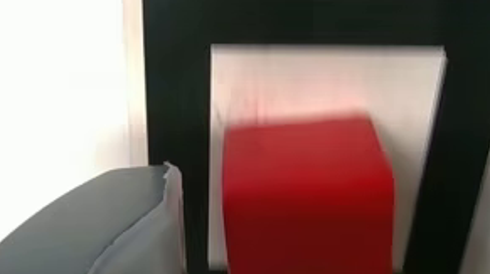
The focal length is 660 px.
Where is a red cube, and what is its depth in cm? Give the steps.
Position in the image: (305, 185)
Endpoints: (223, 217), (393, 214)
Size in the image = √((393 − 223)² + (217 − 214)²) = 170 px
True size ≈ 3.9 cm
Depth = focal length × true size ÷ size in the image = 660 × 3.9 ÷ 170 = 15.1 cm
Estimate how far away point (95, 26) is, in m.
0.174
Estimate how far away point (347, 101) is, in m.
0.179
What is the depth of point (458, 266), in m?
0.204
